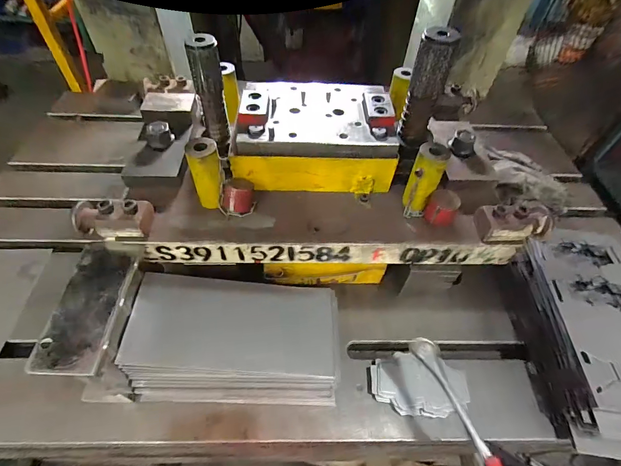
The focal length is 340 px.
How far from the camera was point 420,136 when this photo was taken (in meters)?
0.508

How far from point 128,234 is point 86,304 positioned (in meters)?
0.095

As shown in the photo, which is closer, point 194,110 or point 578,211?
point 194,110

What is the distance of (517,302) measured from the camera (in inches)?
21.73

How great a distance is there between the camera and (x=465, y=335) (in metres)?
0.535

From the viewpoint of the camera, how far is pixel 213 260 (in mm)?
485

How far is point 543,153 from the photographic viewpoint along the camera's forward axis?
84.7 cm

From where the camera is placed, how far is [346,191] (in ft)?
1.708

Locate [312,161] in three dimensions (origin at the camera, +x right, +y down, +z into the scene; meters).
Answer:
(0.003, -0.101, 0.486)

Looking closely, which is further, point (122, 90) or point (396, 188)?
point (122, 90)

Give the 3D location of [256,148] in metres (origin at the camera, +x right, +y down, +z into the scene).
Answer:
(-0.073, -0.114, 0.464)

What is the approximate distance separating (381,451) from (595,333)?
2.976 feet

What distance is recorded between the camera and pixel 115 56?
2.749 feet

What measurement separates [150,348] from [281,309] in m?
0.190

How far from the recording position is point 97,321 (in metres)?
0.390

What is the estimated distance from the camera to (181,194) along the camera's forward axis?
1.647ft

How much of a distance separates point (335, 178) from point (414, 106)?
0.497 ft

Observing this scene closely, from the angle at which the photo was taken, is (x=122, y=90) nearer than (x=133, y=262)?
No

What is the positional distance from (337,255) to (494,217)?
0.712ft

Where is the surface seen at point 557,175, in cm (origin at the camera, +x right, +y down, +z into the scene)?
(56.3, -13.1, 78.4)

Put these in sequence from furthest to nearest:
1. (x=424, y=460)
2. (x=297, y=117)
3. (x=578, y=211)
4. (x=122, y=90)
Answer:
(x=424, y=460) > (x=122, y=90) > (x=578, y=211) > (x=297, y=117)

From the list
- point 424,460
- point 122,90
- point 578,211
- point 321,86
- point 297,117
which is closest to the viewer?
point 297,117

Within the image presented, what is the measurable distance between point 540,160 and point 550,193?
230 mm
